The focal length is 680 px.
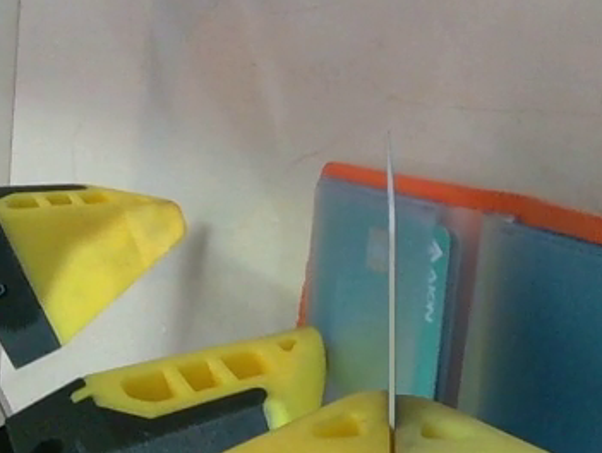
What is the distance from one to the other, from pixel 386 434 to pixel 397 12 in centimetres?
12.3

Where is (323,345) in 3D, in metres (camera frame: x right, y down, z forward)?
(0.006, 0.032, 0.182)

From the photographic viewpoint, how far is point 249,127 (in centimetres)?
24.1

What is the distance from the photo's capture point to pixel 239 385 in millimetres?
155

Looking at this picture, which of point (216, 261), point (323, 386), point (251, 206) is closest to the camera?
point (323, 386)

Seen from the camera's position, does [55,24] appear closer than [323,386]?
No

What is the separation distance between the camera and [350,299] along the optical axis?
0.169m

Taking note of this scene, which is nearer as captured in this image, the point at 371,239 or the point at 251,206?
the point at 371,239

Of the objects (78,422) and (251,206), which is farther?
(251,206)

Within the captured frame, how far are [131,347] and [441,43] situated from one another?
242 mm

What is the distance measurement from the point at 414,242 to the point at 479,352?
0.089 feet

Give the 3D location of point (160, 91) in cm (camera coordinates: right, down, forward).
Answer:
(-6.3, -6.2, 31.3)

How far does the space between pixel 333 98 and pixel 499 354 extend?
9.5cm

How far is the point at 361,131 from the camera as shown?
18.5 cm

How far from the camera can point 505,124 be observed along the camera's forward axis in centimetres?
14.2

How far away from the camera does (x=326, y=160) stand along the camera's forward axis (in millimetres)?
199

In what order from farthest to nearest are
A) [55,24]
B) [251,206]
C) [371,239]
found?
[55,24], [251,206], [371,239]

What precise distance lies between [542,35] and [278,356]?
96mm

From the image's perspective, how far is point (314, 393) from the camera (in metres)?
0.172

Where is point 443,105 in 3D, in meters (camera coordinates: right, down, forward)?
(0.034, -0.029, 0.158)

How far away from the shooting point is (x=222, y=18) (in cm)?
26.0

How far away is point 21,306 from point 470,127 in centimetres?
16.8

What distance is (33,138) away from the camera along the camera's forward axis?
0.535m
